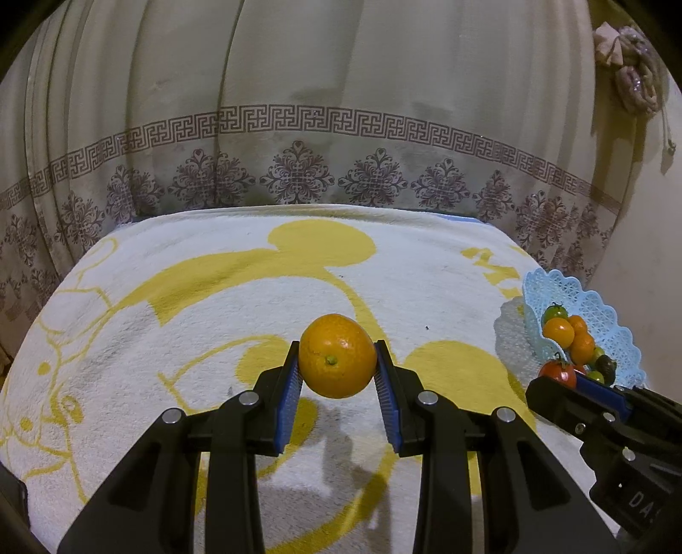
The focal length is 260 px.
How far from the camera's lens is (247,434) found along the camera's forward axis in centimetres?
6.6

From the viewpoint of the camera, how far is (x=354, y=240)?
38.1 centimetres

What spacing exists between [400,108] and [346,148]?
0.131m

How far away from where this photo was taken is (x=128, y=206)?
1.357 feet

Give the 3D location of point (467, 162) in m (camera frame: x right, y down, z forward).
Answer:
(0.281, -0.258, 0.479)

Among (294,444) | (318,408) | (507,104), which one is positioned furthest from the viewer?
(507,104)

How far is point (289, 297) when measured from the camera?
27.2 cm

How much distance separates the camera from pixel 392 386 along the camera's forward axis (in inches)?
3.39

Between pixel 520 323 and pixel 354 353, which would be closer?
pixel 354 353

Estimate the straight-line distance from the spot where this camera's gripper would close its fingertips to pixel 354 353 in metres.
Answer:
0.037

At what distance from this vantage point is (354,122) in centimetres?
41.0

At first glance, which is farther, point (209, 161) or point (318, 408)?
point (209, 161)

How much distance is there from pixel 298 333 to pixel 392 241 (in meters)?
0.221

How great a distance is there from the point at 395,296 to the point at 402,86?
38.6 centimetres

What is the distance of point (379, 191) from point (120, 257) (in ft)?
1.593

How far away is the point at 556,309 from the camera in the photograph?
0.782 feet

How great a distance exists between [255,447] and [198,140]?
0.497 m

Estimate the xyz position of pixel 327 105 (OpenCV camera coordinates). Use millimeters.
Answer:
(-18, -308, 388)

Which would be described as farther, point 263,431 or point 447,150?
point 447,150

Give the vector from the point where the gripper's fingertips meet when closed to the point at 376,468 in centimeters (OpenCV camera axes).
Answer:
(2.7, 9.5, 1.5)

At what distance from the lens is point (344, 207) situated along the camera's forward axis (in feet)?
1.428

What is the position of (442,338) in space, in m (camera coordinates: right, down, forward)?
(0.105, 0.058, 0.245)

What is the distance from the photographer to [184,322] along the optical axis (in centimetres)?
22.3

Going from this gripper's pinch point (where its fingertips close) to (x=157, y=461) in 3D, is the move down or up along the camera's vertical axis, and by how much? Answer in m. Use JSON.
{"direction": "down", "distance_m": 0.017}

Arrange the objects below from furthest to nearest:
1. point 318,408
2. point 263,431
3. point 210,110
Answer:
1. point 210,110
2. point 318,408
3. point 263,431

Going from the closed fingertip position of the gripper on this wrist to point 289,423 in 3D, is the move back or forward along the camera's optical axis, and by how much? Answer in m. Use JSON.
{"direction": "back", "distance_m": 0.050}

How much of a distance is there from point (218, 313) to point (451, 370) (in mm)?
230
